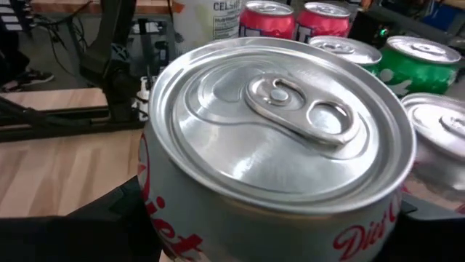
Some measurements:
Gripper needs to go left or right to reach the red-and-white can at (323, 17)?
Right.

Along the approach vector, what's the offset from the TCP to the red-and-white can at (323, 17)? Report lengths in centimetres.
19.3 cm.

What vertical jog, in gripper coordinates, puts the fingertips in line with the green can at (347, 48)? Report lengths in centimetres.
Up 5.0 cm.

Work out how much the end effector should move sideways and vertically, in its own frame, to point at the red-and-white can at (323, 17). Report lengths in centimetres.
Right 9.2 cm; up 8.0 cm.

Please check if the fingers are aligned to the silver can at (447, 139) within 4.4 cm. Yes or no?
No.

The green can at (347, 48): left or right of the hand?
Right.

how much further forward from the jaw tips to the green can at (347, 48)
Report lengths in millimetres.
95 mm.

